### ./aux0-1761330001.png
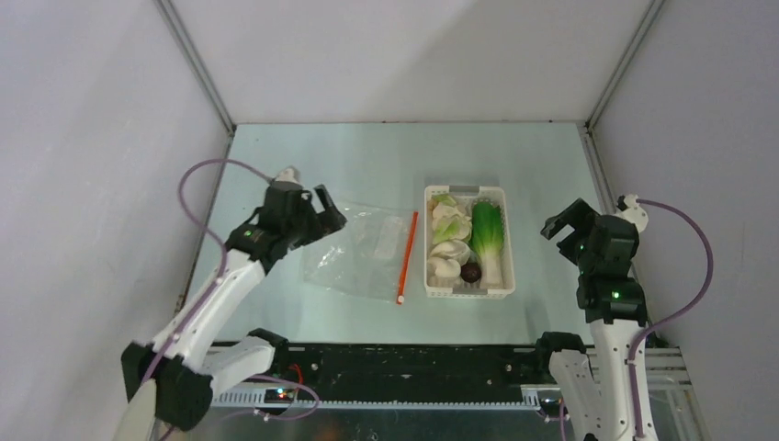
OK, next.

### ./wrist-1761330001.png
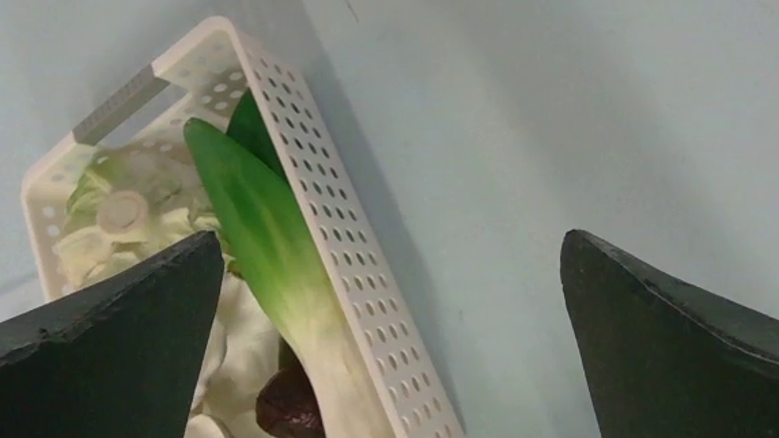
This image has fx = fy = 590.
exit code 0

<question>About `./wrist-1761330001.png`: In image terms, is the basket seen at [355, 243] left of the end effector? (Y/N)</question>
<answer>Y.</answer>
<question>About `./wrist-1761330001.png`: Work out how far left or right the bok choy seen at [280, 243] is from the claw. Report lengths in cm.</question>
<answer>Left: 6.1cm.</answer>
